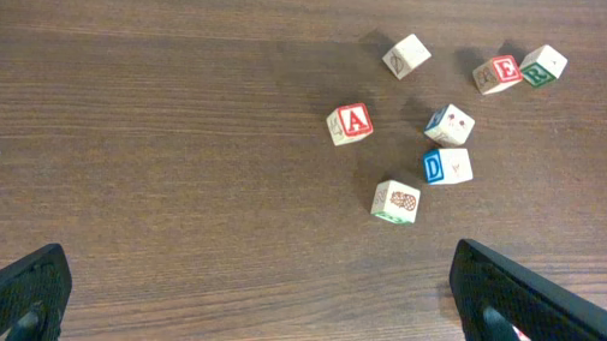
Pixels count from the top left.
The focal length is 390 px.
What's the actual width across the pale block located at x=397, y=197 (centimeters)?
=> 3.8 cm wide.
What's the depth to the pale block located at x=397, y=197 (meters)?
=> 0.354 m from the camera.
